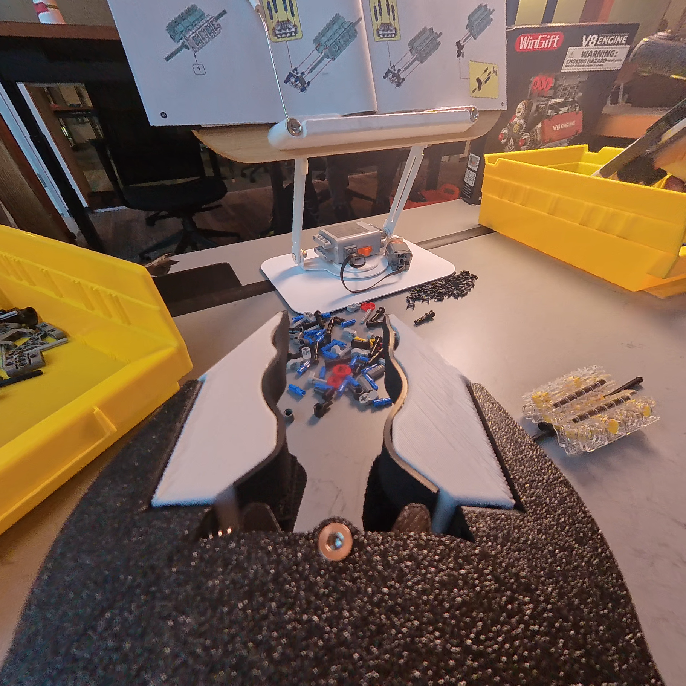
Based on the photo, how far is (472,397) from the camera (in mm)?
88

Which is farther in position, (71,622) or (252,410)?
(252,410)

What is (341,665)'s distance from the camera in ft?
0.13

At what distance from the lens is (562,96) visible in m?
0.52

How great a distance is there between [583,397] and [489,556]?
21.3 cm

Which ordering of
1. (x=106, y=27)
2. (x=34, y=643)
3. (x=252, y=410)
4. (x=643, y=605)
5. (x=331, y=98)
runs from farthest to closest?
1. (x=106, y=27)
2. (x=331, y=98)
3. (x=643, y=605)
4. (x=252, y=410)
5. (x=34, y=643)

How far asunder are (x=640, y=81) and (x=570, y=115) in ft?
1.21

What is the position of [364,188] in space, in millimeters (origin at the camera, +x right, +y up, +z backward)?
(206, 1447, -2887)

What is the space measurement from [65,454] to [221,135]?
238mm

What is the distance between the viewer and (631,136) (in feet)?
1.76

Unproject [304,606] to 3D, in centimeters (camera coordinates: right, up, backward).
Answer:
(-0.6, -3.9, -4.4)

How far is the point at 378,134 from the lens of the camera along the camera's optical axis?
27.4cm

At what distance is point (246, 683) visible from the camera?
0.04 meters

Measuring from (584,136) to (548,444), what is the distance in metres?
0.64

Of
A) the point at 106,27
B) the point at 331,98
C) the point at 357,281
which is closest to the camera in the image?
the point at 331,98

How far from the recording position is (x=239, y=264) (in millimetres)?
431

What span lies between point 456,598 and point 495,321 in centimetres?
30.9

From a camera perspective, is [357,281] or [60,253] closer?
[60,253]

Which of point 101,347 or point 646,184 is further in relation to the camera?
point 646,184

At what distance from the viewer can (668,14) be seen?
3.11 metres

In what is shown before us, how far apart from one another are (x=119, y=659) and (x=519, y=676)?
0.171 feet

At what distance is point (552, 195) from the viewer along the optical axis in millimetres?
398

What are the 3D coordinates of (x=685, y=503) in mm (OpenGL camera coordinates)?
(196, -92, -173)
